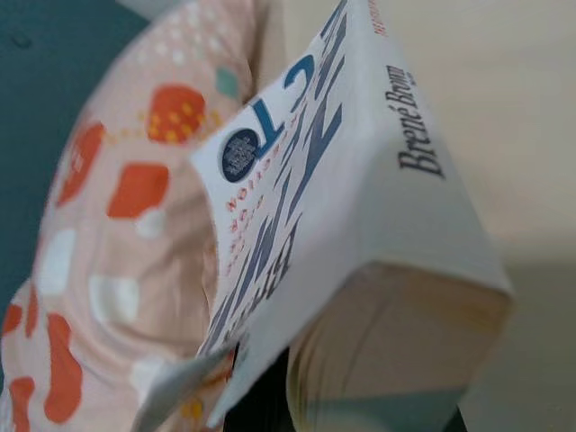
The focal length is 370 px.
Point x=545, y=295 and point x=374, y=78: distance?
a: 8.2 inches
b: 4.2 inches
b
Point x=245, y=216 vs point x=374, y=78: is the first one nearer the camera?
a: Yes
b: No
b
Distance of point x=545, y=295 from the lens?
a: 5.1 inches
b: 2.4 inches
a
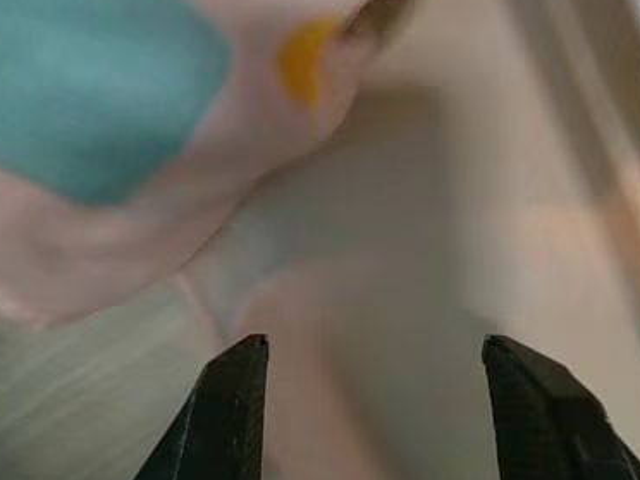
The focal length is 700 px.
Point x=609, y=277 and point x=55, y=112: distance?
a: 8.6 inches
b: 17.8 inches
c: 36.5 inches
d: 4.2 inches
d
Point x=470, y=303 vs point x=233, y=50: is the first one nearer the camera?
a: Yes
b: No
b
Distance of point x=609, y=277 from the lens?
a: 10.7 inches
b: 2.9 inches
c: 20.6 inches
d: 5.5 inches
d
